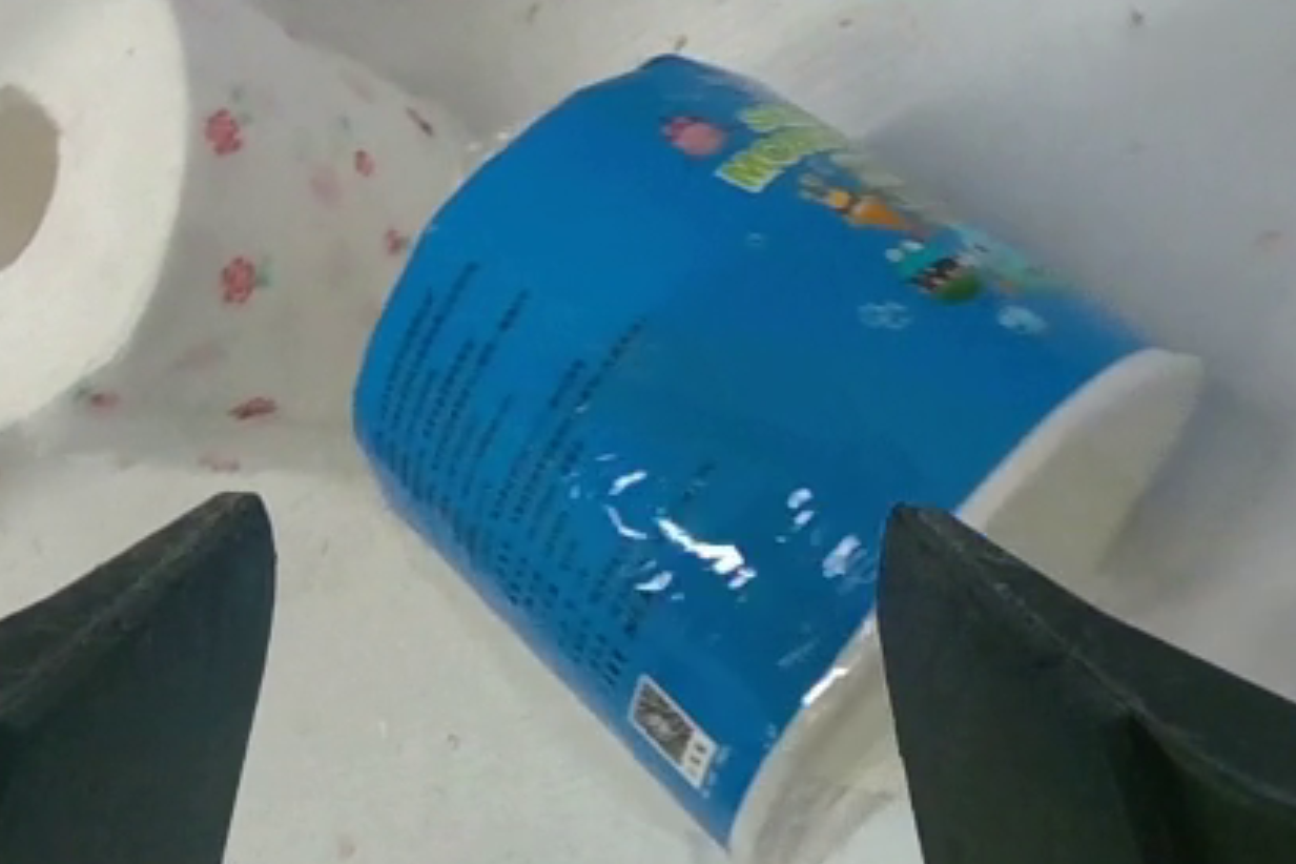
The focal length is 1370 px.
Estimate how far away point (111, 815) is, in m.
0.099
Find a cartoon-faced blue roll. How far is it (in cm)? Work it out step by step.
Location: (714, 354)
Edges: (531, 641), (933, 205)
Size in pixels = √((933 − 531)² + (641 − 205)²) = 593 px
Real size ≈ 9.6 cm
Depth = focal length × real size ÷ size in pixels = 1370 × 9.6 ÷ 593 = 22.2 cm
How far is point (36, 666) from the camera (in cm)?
9.3
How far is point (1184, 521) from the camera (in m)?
0.266
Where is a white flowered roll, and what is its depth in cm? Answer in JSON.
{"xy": [140, 197], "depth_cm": 25.7}
